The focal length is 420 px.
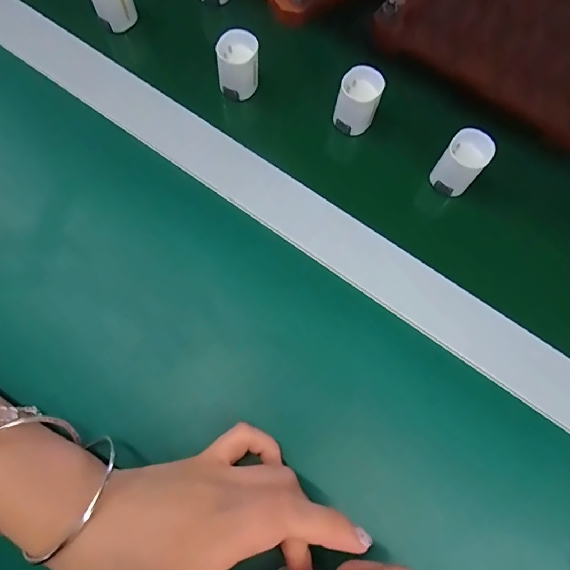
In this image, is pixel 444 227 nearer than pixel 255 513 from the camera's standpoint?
No

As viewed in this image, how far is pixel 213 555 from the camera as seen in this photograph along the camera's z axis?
16.9 cm

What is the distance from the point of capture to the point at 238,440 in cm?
22.6

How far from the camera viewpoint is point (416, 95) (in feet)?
1.115

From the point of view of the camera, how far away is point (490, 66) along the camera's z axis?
0.341m

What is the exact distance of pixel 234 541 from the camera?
0.170 metres

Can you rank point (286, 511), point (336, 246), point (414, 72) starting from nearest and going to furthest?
point (286, 511) < point (336, 246) < point (414, 72)

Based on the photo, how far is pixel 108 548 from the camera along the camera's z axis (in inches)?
7.10

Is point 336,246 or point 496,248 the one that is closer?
point 336,246

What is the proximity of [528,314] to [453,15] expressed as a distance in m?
0.253

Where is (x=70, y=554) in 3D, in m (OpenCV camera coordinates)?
(-0.096, 0.121, 0.182)

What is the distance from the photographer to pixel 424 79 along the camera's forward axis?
0.341 m

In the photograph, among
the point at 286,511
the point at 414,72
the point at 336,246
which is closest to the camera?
the point at 286,511

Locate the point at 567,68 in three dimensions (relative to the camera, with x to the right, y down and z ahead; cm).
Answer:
(21.7, -16.6, 33.7)

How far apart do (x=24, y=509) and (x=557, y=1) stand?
507 millimetres

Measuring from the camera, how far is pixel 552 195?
1.129ft

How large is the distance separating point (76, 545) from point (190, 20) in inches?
15.96

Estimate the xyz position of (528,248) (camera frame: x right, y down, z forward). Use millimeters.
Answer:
(197, -29, 350)

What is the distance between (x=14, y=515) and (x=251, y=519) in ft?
0.370

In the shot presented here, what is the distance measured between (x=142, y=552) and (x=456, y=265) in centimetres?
31.0

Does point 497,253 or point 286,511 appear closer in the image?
point 286,511

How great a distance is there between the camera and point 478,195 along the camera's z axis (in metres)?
0.348

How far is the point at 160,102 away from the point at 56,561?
298 millimetres
